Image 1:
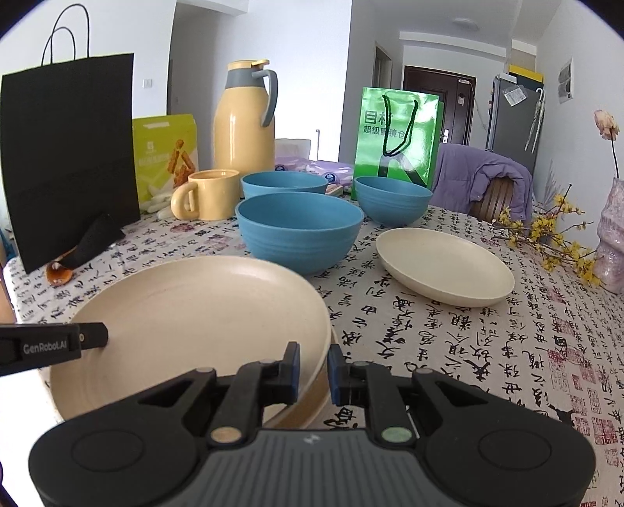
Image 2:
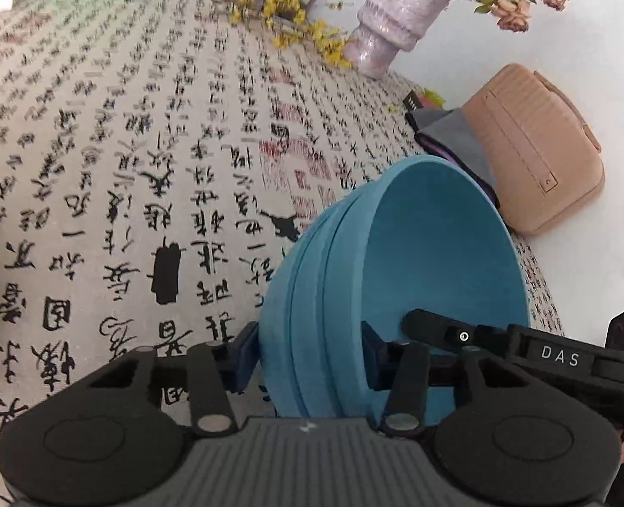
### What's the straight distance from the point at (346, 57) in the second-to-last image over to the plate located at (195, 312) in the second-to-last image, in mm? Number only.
3018

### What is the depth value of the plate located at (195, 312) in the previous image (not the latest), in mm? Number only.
213

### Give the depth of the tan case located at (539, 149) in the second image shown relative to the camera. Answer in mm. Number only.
445

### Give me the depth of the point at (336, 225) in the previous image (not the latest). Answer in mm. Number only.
381

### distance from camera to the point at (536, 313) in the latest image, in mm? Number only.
442

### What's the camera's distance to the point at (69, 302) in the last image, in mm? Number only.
142

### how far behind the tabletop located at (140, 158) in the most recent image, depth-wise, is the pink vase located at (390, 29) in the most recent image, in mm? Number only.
274

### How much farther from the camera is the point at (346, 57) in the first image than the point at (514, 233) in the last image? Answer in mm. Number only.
1648

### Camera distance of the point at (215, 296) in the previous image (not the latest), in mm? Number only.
225

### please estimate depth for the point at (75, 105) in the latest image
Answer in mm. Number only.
204

